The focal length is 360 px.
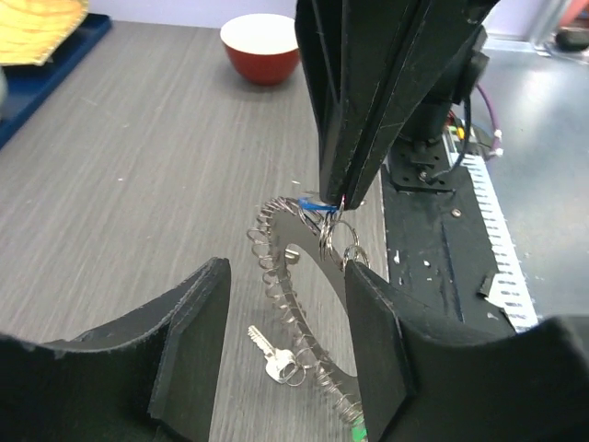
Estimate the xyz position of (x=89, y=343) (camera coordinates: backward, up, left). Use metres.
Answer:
(-0.063, -0.021, 0.036)

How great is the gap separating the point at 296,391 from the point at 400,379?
0.22 m

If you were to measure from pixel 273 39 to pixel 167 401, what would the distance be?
0.54 meters

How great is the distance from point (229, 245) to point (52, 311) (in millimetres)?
158

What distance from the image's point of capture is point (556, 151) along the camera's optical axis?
17.76 inches

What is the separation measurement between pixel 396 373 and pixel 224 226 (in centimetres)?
30.2

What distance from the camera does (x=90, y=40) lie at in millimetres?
563

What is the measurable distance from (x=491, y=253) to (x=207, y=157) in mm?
322

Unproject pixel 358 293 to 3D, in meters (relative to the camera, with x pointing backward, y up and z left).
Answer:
(-0.118, -0.023, -0.021)

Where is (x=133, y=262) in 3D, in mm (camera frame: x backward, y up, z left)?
(-333, -37, 149)

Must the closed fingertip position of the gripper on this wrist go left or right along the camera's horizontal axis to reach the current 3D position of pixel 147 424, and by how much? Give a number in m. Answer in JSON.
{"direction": "left", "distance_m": 0.025}

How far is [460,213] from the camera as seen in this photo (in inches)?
14.92

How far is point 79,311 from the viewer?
302 mm

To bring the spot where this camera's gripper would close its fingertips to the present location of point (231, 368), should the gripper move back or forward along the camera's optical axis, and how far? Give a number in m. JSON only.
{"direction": "forward", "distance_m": 0.129}

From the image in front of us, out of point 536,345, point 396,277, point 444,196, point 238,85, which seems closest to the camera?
point 536,345

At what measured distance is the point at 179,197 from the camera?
0.38 metres

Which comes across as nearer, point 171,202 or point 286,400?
point 286,400

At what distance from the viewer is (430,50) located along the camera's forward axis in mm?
98

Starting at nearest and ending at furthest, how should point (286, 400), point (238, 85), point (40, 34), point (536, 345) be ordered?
1. point (536, 345)
2. point (286, 400)
3. point (238, 85)
4. point (40, 34)

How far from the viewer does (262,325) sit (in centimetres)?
30.1

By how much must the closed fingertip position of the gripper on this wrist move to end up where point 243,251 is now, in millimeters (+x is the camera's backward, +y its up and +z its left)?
(-196, -9, 46)

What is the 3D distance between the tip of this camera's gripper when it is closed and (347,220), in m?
0.23

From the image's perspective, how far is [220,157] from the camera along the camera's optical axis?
16.66 inches

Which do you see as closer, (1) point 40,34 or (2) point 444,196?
(2) point 444,196

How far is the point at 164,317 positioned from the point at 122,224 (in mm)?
308

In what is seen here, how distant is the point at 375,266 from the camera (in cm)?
34.1

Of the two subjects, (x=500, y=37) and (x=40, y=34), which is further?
(x=500, y=37)
